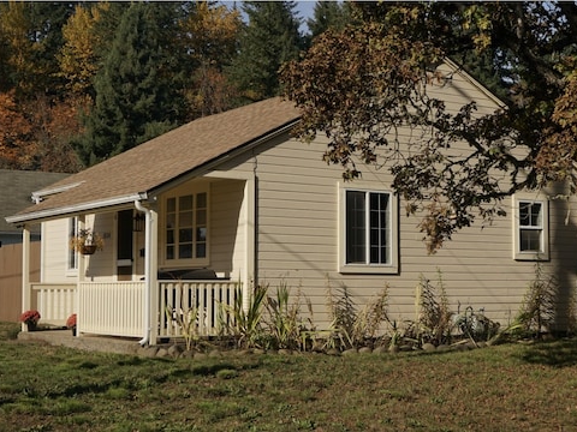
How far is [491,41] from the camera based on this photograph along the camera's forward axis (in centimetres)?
1260

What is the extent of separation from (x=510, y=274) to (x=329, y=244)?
4.38 metres

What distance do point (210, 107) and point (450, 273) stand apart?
33765mm

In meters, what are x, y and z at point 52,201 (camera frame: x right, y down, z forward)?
(-4.83, -0.31, 20.56)

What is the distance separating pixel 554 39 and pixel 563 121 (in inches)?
122

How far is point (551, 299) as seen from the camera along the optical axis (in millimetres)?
20602

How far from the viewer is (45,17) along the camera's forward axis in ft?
195

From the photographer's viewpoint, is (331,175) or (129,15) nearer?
(331,175)

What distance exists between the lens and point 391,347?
56.0ft

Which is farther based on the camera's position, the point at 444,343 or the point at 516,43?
the point at 444,343

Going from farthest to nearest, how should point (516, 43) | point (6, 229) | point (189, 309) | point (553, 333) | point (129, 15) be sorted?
point (129, 15), point (6, 229), point (553, 333), point (189, 309), point (516, 43)

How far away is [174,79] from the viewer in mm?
51863

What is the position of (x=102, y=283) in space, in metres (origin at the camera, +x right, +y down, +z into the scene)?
(-3.36, 1.23, 18.16)

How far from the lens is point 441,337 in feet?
60.4

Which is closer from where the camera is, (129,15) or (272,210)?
(272,210)

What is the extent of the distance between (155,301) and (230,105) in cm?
3516

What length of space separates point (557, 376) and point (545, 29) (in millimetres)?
5053

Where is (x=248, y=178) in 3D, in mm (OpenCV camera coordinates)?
(-694, -653, 17207)

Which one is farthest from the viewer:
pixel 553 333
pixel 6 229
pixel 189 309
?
pixel 6 229

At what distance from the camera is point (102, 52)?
175 feet

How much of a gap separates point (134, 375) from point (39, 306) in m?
9.84

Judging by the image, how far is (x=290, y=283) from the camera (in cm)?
1754

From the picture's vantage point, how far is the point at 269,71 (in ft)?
162
